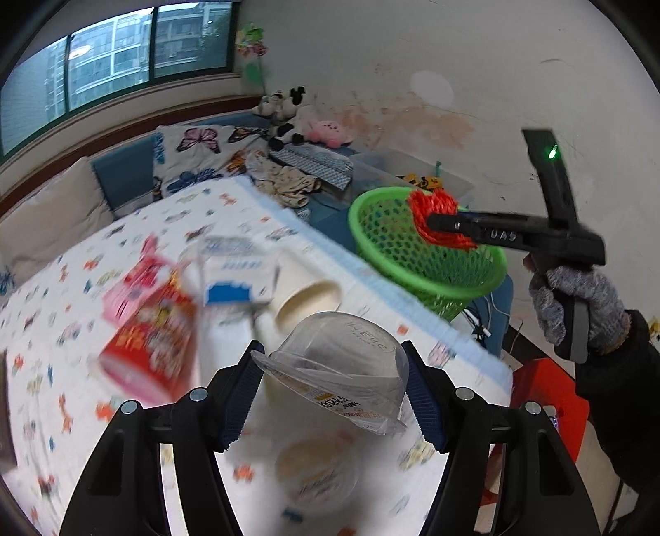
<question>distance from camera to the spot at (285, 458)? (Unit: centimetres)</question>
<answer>14.8 centimetres</answer>
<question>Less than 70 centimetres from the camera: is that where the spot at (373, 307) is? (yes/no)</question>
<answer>yes</answer>
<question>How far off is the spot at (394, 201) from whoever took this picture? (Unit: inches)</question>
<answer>18.2 inches</answer>
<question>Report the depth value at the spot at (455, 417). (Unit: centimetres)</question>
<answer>6.5 centimetres</answer>
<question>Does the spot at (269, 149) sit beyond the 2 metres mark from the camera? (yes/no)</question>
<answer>no</answer>
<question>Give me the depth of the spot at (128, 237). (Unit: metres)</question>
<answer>0.355 metres</answer>
